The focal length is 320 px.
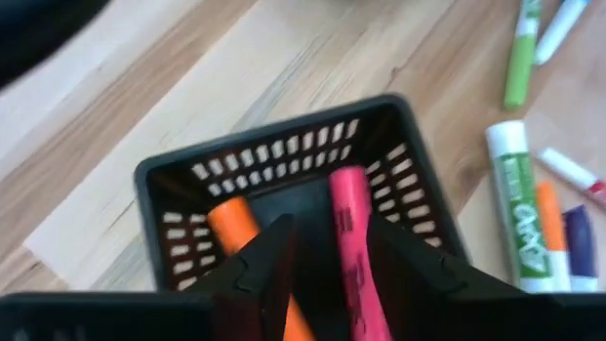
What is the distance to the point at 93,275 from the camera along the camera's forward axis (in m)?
0.16

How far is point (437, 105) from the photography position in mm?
189

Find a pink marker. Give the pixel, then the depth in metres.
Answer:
(352, 252), 0.139 metres

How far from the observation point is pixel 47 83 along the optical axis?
182 mm

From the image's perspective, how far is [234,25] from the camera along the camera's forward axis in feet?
0.64

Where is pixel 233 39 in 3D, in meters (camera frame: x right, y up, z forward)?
(-0.042, 0.080, 0.193)

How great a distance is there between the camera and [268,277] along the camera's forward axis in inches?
2.53

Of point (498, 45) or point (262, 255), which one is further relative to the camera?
point (498, 45)

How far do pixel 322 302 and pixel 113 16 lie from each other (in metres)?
0.21

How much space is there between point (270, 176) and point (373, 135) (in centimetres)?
5.5

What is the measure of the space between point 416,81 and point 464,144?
0.05 metres

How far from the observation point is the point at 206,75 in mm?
187

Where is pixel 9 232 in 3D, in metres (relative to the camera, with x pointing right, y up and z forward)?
(-0.154, -0.032, 0.163)

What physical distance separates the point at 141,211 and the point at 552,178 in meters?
0.21

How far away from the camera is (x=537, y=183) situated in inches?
7.10

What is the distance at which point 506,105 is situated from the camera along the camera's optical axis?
18.6 cm

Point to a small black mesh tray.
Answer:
[282,177]

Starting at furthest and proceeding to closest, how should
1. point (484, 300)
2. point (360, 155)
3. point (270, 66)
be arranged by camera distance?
point (270, 66) > point (360, 155) > point (484, 300)

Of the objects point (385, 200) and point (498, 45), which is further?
point (498, 45)

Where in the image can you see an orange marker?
[244,235]
